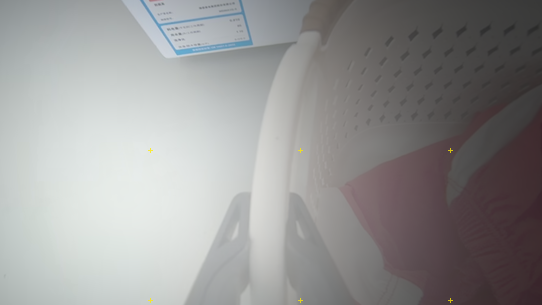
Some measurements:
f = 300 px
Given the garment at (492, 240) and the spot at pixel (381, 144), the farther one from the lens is the spot at pixel (381, 144).
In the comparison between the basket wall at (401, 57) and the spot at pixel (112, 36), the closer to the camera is the basket wall at (401, 57).
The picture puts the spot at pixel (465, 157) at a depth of 17.7 cm.
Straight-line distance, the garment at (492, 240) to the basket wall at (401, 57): 11.7 cm.
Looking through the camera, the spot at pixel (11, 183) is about 30.9 cm away.
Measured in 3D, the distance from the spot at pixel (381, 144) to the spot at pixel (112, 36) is 32.0 cm.
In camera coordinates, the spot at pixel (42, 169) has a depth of 30.8 cm.
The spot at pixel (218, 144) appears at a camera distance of 28.7 cm.
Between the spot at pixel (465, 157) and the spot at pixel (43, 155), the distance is 38.5 cm.
